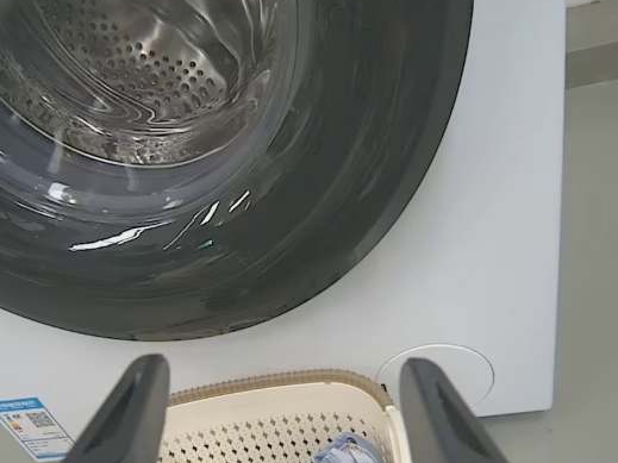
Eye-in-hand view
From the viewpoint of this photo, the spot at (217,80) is 43.4 centimetres away.
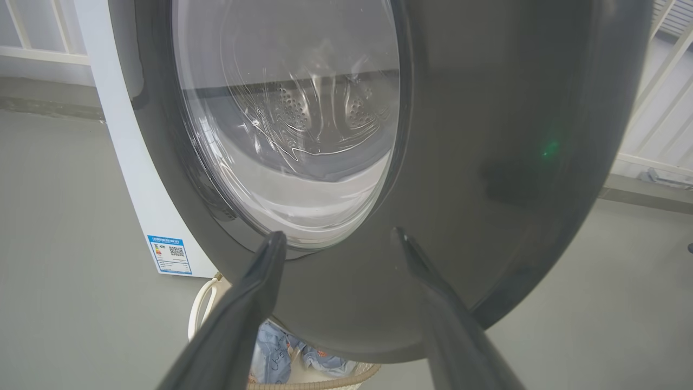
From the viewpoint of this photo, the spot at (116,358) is 43.3 centimetres away.
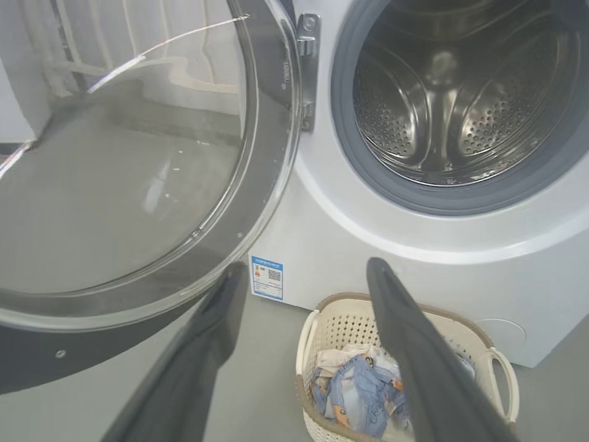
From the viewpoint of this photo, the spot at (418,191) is 43.4 centimetres away.
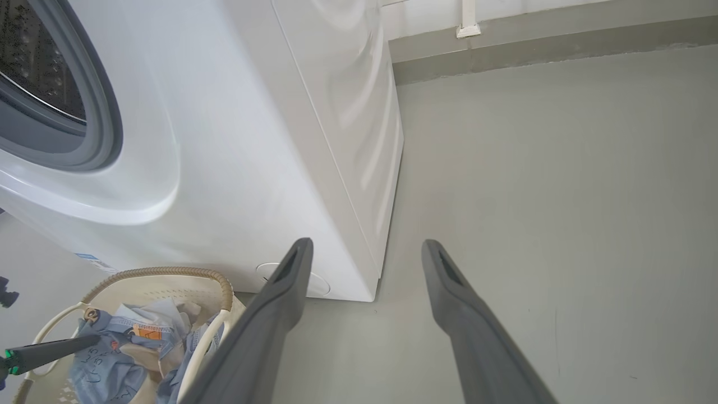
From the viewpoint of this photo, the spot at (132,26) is 15.9 centimetres away.
